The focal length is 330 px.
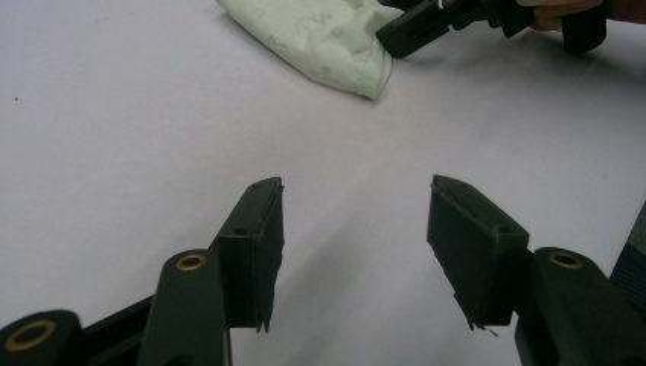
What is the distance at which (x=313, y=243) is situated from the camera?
145 mm

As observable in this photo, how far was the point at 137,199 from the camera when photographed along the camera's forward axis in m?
0.152

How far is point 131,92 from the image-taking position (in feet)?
0.631

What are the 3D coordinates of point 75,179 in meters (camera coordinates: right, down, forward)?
(-0.118, -0.002, 0.157)

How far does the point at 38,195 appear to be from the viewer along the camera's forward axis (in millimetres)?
150

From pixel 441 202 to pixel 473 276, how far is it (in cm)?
2.2

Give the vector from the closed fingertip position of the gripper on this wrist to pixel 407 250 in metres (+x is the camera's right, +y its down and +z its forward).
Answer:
(0.027, 0.022, 0.031)

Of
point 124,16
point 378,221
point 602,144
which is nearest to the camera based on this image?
point 378,221

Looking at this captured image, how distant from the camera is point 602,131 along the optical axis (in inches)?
7.58

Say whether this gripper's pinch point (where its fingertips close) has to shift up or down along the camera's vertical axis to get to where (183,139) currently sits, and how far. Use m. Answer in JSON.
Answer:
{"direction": "up", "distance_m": 0.030}

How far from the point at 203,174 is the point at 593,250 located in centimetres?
18.6

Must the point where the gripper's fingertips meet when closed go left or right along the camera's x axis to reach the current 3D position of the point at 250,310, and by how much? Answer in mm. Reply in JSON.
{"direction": "left", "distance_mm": 26}

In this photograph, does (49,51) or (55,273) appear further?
(49,51)

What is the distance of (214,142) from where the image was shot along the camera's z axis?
174mm

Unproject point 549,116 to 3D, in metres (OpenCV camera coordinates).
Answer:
(0.136, -0.040, 0.198)

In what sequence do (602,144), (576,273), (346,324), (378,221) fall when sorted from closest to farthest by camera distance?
(576,273)
(346,324)
(378,221)
(602,144)

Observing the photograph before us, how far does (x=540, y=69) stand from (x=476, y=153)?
10.1 centimetres

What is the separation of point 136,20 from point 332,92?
15.5 cm

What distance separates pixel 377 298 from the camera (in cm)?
13.2

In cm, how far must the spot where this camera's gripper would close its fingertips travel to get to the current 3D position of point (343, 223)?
3.9

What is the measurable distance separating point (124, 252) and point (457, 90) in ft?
0.662

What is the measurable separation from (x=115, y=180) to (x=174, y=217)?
3.8 cm

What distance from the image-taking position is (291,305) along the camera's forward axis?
0.129m

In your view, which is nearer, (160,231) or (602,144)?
(160,231)

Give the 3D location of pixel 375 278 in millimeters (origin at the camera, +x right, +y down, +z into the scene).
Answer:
(22, 39, 137)

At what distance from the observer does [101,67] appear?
20.3 cm
